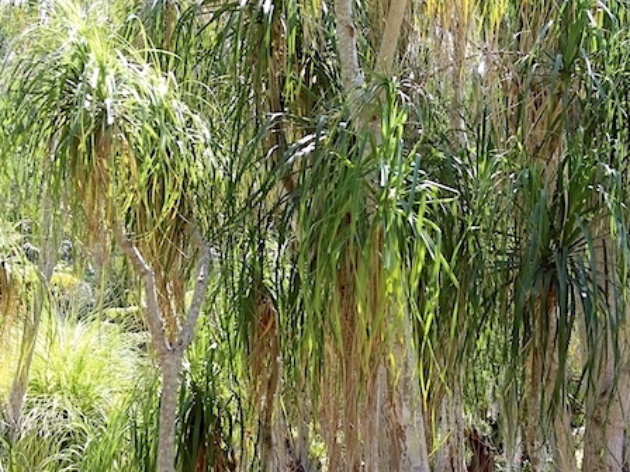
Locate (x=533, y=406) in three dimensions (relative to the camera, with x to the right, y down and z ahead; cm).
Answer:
(85, 66, 499)

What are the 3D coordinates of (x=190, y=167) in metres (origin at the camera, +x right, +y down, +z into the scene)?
(-0.50, -0.27, 5.47)

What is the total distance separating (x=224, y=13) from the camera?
19.0 ft

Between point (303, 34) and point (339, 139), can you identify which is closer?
point (339, 139)

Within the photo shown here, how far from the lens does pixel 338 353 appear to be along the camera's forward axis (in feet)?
15.7

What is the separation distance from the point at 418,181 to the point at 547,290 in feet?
2.14

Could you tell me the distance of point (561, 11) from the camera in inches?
213

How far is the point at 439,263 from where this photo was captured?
4.50 m

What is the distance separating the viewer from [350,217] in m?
4.60

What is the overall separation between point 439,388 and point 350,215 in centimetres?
87

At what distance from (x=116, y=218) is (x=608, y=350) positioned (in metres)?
2.22

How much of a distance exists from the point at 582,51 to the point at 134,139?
5.99ft

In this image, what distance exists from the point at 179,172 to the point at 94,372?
17.9ft

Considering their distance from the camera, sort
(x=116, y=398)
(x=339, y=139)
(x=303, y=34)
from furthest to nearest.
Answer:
(x=116, y=398) > (x=303, y=34) > (x=339, y=139)

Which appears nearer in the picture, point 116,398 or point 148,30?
point 148,30

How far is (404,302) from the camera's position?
14.8 ft

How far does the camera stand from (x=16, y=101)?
5427 mm

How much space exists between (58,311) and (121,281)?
2.40m

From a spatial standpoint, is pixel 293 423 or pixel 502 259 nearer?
pixel 502 259

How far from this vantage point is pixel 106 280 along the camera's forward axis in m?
6.09

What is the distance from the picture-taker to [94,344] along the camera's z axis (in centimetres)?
1086

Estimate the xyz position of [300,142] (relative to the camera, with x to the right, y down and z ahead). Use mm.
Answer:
(-48, -344, 4933)

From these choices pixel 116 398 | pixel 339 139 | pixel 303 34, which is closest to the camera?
pixel 339 139
